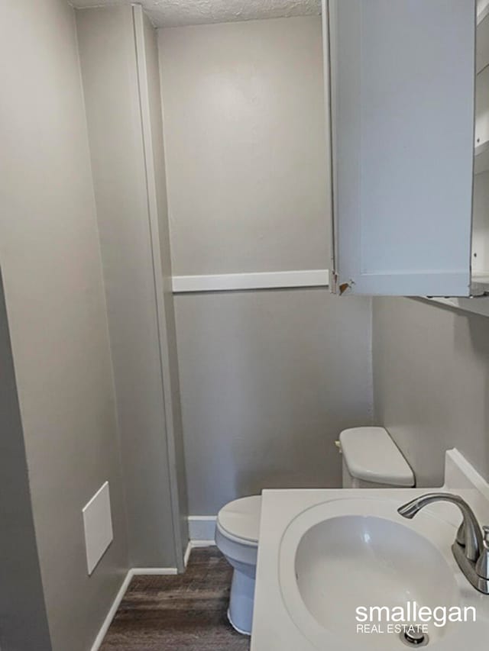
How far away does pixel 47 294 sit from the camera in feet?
4.42

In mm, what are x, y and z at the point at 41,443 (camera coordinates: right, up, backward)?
(-624, -364, -1278)

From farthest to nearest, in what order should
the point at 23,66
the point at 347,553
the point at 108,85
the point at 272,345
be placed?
the point at 272,345 > the point at 108,85 > the point at 23,66 > the point at 347,553

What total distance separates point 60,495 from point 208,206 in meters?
1.32

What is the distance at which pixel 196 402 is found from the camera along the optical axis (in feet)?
6.75

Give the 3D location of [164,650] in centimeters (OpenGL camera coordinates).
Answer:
(-30, -122, -156)

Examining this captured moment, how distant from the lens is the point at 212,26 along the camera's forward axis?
1798mm

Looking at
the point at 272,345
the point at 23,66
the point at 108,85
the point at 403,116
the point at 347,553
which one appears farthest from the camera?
the point at 272,345

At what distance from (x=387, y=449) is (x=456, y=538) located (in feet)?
2.35

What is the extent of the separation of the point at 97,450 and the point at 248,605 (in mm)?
845

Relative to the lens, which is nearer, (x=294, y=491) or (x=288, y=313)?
(x=294, y=491)

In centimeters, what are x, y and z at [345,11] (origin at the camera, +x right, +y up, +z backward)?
(18, 55, -73)

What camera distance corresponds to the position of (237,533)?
1.58 m

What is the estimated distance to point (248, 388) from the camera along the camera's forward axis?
204cm

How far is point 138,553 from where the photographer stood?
1.96 m

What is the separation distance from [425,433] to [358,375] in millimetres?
717

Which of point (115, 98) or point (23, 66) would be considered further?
point (115, 98)

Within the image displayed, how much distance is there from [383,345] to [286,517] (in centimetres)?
98

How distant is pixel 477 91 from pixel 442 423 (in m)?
0.83

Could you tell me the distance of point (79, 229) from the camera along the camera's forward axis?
62.8 inches

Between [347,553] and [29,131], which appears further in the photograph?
[29,131]

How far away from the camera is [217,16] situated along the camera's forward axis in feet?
5.71

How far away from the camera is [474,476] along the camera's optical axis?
96cm
